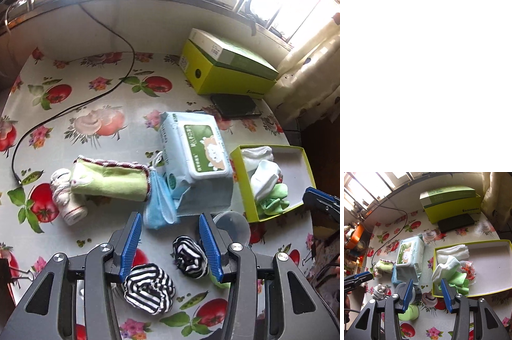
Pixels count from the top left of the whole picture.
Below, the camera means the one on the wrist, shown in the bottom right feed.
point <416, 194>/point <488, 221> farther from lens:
point <416, 194>
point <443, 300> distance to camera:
21.1 cm
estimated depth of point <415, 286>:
26.0 cm
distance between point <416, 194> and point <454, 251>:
40.9 cm
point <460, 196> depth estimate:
24.1 cm
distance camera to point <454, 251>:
23.4 cm
